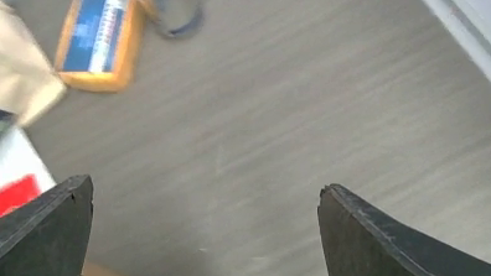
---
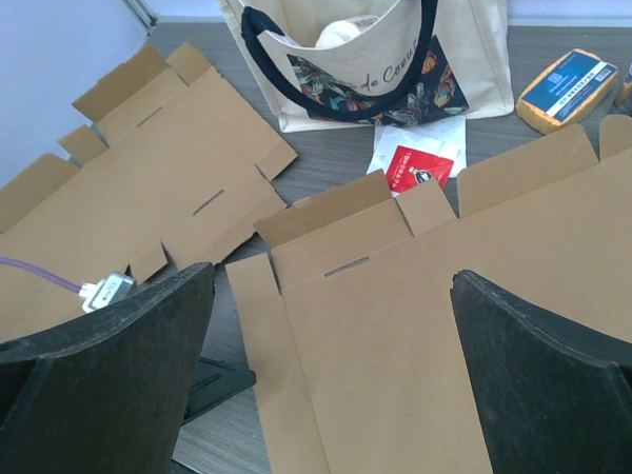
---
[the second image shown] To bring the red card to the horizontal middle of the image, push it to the left.
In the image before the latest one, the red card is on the left.
